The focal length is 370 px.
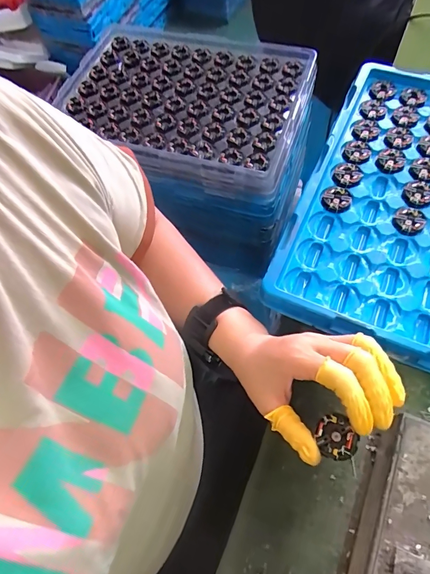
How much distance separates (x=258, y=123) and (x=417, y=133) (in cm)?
21.1

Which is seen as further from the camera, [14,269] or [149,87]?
[149,87]

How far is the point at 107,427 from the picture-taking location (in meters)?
0.257

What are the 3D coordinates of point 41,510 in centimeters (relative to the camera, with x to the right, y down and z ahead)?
(-10.3, 13.1, 21.9)

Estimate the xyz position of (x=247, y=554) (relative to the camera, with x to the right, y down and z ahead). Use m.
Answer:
(0.025, 0.210, 0.293)

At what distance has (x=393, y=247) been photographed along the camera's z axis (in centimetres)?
39.3

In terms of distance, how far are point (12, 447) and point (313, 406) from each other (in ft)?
0.803

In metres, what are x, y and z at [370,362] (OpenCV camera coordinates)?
(0.112, 0.054, 0.266)

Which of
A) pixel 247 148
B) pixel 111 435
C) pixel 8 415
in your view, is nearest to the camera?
pixel 8 415

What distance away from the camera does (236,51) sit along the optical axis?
0.622 metres

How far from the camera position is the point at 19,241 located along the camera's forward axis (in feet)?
0.700

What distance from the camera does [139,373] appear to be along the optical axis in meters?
0.274

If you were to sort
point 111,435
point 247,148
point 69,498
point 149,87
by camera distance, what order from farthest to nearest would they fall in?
point 149,87
point 247,148
point 111,435
point 69,498

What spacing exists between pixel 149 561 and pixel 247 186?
17.62 inches

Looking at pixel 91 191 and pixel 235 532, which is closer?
pixel 91 191

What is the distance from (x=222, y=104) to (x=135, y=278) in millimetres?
387

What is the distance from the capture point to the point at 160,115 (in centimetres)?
56.9

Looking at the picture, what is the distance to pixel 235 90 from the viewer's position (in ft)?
1.903

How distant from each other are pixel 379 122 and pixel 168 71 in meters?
0.358

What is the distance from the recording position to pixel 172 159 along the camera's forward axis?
52.4 cm

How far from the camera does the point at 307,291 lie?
0.383 metres

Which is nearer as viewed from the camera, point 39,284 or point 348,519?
point 39,284

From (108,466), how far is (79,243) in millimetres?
155
